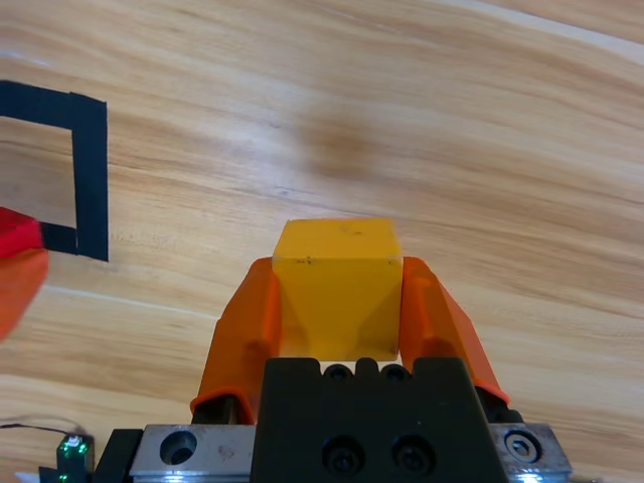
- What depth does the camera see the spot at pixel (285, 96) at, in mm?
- 214 mm
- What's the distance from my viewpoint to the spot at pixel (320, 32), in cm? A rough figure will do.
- 20 cm
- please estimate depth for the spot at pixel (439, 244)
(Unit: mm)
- 253 mm
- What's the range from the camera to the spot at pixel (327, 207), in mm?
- 242 mm
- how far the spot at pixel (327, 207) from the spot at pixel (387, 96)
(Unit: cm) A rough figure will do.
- 7 cm
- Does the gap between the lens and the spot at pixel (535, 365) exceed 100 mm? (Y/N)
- Y
